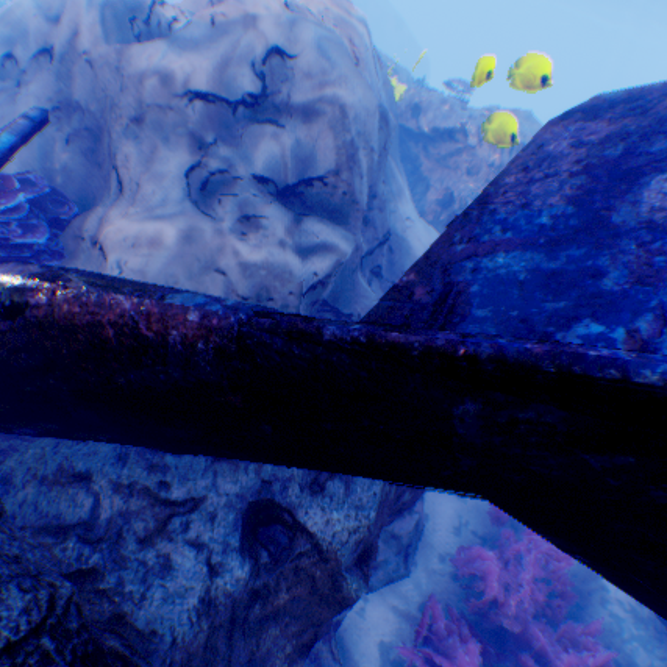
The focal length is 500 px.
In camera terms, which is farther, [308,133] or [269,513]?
[308,133]

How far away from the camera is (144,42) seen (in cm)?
636

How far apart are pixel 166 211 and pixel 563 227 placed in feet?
14.0

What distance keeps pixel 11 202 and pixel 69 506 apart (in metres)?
3.58

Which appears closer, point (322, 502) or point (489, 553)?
point (322, 502)

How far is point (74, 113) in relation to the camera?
687cm

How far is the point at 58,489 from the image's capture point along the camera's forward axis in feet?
10.4

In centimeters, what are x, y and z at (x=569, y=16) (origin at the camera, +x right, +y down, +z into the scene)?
(3001, -4006, 7160)

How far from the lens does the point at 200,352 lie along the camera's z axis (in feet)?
6.01

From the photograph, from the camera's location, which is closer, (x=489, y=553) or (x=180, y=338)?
(x=180, y=338)

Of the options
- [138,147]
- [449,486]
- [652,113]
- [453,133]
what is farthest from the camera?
[453,133]

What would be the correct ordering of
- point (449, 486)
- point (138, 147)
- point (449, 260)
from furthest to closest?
1. point (138, 147)
2. point (449, 260)
3. point (449, 486)

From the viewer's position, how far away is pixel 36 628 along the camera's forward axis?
182 centimetres

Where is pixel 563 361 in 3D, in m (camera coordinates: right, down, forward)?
(0.56, 0.08, 1.27)

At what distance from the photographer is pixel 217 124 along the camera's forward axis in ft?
20.3

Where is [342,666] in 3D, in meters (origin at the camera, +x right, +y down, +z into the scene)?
(0.12, 4.09, 5.70)

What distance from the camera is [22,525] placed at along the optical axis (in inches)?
117

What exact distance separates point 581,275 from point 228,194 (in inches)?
174

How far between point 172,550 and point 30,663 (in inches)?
52.7

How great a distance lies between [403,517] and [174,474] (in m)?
4.20

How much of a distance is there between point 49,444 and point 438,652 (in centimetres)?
542

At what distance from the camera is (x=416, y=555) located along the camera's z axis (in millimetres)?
7012

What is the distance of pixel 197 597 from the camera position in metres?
2.96
